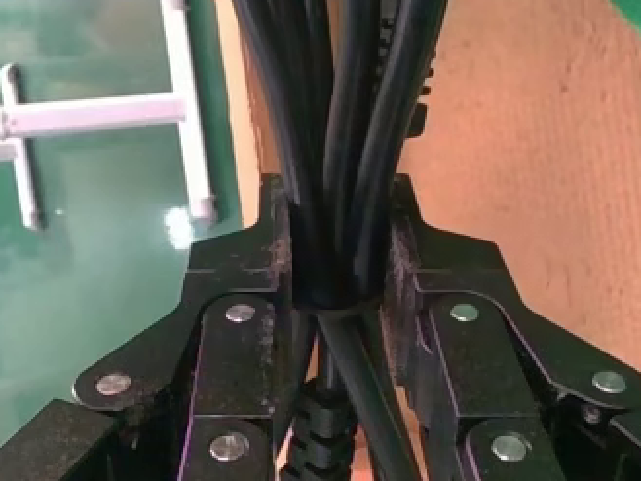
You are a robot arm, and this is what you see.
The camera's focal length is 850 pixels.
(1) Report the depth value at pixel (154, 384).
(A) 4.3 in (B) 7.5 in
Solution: (A)
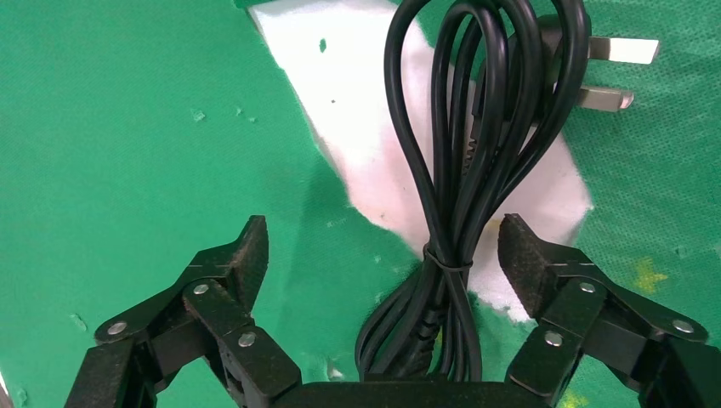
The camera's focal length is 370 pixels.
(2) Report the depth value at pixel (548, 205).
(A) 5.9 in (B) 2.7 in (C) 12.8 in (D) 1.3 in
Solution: (A)
